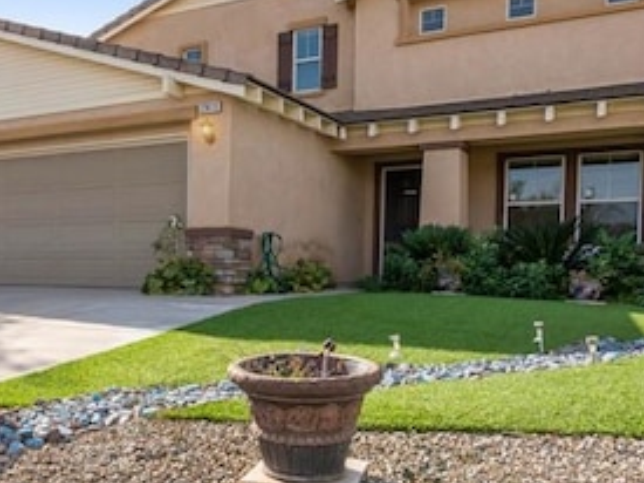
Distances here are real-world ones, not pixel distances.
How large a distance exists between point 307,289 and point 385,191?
12.6 ft

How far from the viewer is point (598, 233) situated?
1194 cm

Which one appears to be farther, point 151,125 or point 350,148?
point 350,148

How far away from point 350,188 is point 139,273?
4.72 metres

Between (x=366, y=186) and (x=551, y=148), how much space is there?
3.40 meters

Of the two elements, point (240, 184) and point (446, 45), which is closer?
point (240, 184)

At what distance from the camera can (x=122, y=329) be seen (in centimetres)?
787

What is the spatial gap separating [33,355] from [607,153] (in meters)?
10.7

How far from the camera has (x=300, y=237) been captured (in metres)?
12.8

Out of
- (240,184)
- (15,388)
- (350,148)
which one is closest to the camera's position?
(15,388)

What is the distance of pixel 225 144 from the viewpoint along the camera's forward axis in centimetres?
1096

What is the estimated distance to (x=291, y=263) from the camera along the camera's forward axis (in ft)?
40.5

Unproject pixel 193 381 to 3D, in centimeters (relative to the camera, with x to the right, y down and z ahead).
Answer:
(-99, 106, 559)

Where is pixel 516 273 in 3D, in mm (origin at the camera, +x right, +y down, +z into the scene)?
(2778, 482, 11596)

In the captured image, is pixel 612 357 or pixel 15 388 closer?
pixel 15 388

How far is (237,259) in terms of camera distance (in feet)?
36.2

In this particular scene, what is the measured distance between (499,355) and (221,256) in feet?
16.9

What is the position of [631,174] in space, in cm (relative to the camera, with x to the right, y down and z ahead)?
(510, -110, 1368)

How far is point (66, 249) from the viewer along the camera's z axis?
1254 cm

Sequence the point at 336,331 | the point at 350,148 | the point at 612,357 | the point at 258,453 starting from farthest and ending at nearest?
the point at 350,148, the point at 336,331, the point at 612,357, the point at 258,453

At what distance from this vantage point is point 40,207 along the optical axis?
505 inches

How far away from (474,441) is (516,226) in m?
9.69

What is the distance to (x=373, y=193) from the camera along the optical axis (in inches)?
601
